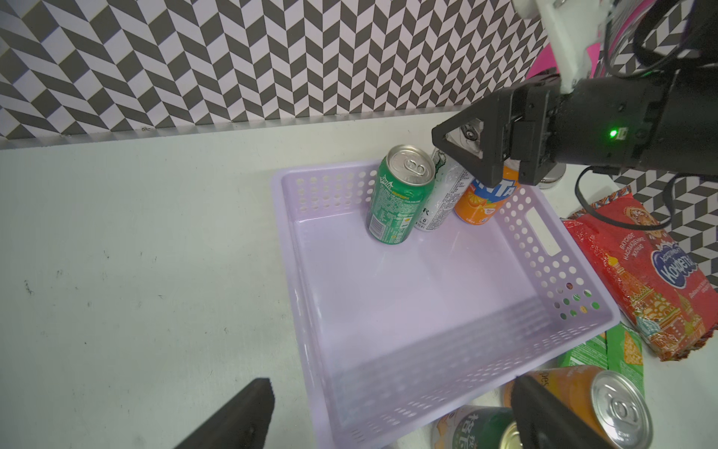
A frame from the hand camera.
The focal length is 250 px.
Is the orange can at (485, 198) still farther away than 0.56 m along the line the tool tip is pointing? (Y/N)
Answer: N
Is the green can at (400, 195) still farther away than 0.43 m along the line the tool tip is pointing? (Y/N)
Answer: N
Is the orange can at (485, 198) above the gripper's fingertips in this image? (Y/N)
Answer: Y
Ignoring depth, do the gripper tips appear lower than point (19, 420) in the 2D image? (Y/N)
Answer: N
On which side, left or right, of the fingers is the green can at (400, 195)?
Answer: Right
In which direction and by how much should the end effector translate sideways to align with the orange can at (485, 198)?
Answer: 0.146 m right
